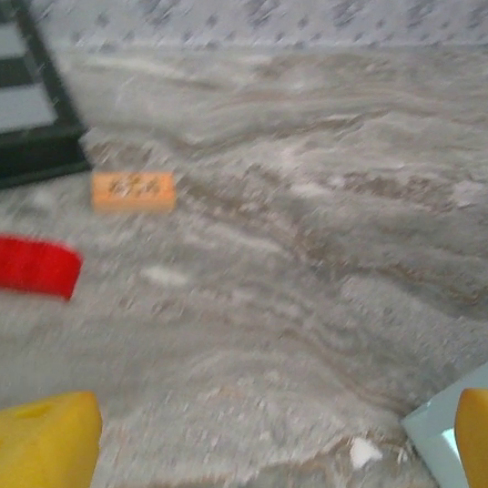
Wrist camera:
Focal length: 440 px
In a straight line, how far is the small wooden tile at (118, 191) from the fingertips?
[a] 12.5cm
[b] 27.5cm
b

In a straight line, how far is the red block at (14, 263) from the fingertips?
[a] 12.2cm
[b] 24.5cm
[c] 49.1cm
b

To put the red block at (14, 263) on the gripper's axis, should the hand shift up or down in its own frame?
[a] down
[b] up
a

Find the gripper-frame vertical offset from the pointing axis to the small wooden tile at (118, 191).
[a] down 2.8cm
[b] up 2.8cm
a

